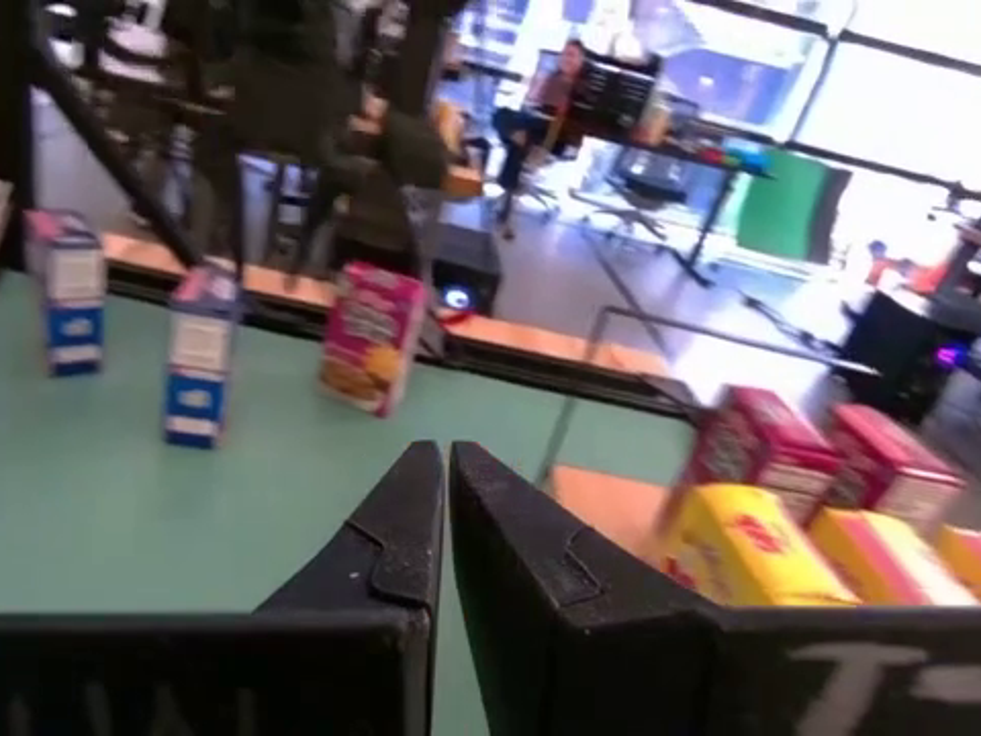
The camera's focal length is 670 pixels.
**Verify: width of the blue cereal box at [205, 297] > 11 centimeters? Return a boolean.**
false

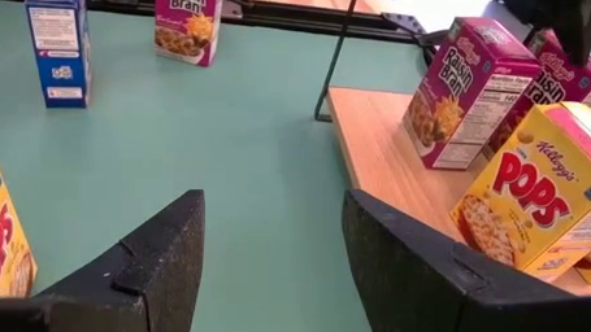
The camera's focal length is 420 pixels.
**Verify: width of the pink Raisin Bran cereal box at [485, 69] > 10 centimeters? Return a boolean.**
false

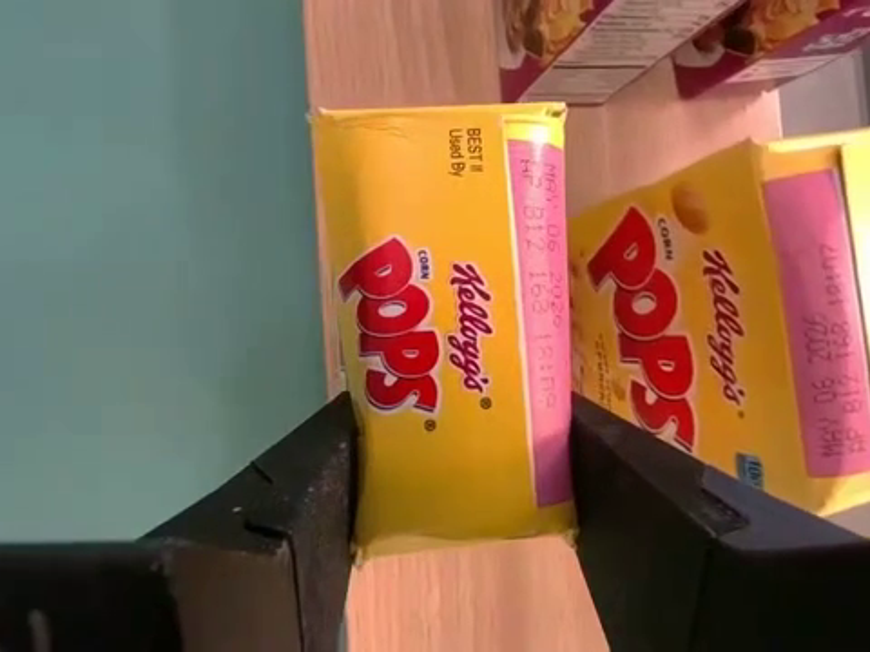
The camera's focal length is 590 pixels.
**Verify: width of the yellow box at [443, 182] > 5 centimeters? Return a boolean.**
false

